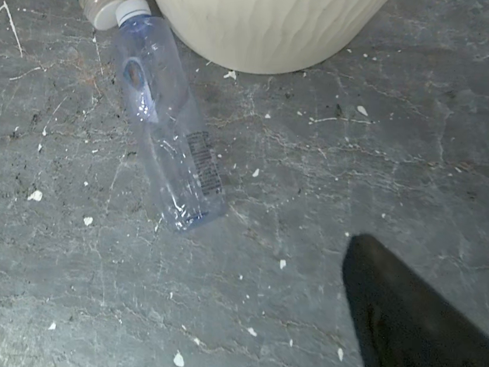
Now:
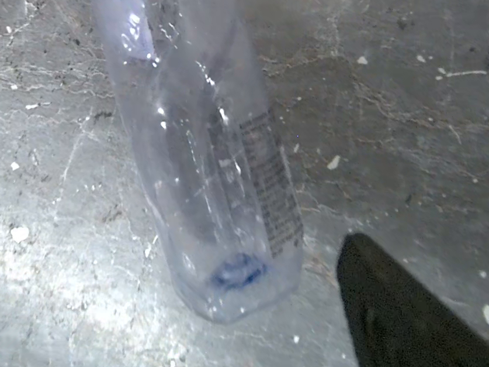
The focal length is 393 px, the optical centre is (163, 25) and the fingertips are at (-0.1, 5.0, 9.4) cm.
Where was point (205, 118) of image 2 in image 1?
[172, 137]
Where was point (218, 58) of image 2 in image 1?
[178, 109]
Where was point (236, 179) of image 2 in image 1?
[184, 161]
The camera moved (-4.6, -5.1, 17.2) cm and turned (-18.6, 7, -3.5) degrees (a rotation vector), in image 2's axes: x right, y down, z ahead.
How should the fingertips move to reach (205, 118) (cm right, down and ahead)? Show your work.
Match in image 1: (172, 137)
Lens distortion: small, but non-square pixels can throw off triangulation
Depth ≈ 12.9 cm
Right of the camera ≈ 1.4 cm
Down from the camera ≈ 2.9 cm
From the fingertips = (right, down, depth) - fingertips = (1.4, 2.9, 12.9) - (-0.1, 5.0, 9.4) = (1.5, -2.1, 3.5) cm
Would closing now pinch that exact spot? no
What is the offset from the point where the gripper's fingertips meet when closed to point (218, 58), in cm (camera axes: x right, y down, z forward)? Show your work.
Match in image 1: (178, 109)
Lens distortion: small
With the camera's turn undone = (178, 109) rotated by (18.6, -7, 3.5) degrees = (128, -21)
Shift in x = 128 - 218 = -90 px
Pixels from centre = 128 - 163 = -35 px
Depth = (focal length * move right - pixels from centre * move ahead) / shift = (393 * (-4.6) - (-35) * 17.2) / (-90) = (-1807.8 - (-602)) / (-90) = -1205.8 / (-90) = 13.4 cm
Right of the camera = (x - centre x) * depth / focal length = (218 - 163) * 13.4 / 393 = 1.9 cm
Down from the camera = (y - centre y) * depth / focal length = (58 - 25) * 13.4 / 393 = 1.1 cm
From the fingertips = (right, down, depth) - fingertips = (1.9, 1.1, 13.4) - (-0.1, 5.0, 9.4) = (2.0, -3.9, 4.0) cm
Would closing now pinch that exact spot? no
